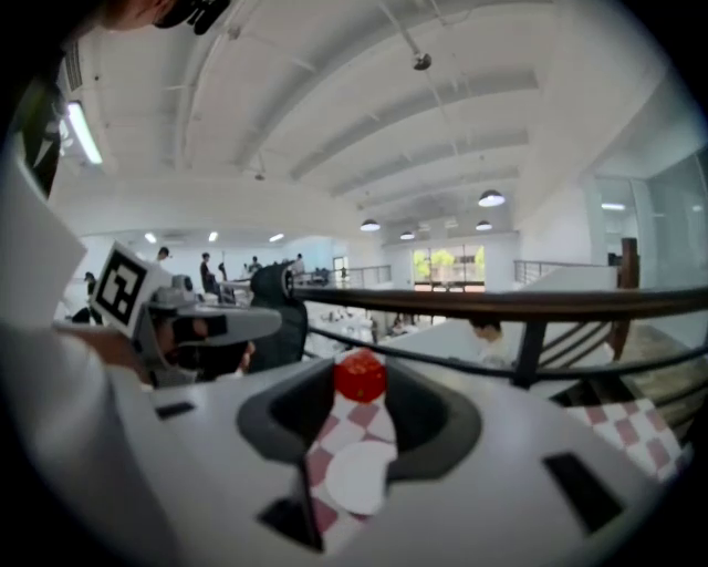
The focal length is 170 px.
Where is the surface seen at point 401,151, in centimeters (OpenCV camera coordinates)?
(111.5, -323.2, 351.0)

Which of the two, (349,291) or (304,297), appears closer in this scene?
(349,291)

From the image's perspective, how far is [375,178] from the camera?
14.972ft

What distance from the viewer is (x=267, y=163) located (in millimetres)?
3457

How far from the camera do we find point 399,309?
59.6 centimetres

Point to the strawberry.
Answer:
(360, 375)

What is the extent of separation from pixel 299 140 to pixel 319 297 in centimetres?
390.2

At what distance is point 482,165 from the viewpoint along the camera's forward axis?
3.429 metres

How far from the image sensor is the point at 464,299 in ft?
1.480

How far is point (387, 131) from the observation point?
2799 mm

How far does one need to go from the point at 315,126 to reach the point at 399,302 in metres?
3.860

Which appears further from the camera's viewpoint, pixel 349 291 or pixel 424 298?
pixel 349 291

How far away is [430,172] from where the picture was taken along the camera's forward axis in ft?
13.712

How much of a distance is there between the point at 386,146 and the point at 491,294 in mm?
4379

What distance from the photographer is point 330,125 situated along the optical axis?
2620mm

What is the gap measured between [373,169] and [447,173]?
88.40 inches

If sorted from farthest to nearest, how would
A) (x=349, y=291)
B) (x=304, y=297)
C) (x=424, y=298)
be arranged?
(x=304, y=297) → (x=349, y=291) → (x=424, y=298)

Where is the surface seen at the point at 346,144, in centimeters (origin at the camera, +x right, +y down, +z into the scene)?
(-22.0, -298.6, 308.7)
